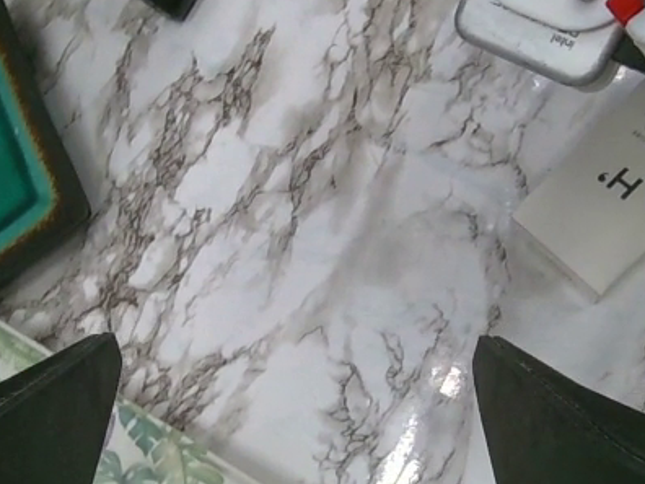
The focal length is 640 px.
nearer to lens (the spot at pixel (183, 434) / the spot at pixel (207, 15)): The spot at pixel (183, 434)
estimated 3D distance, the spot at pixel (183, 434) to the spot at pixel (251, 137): 7 inches
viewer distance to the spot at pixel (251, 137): 16 inches
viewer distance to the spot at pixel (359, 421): 13 inches
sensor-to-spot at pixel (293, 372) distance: 14 inches
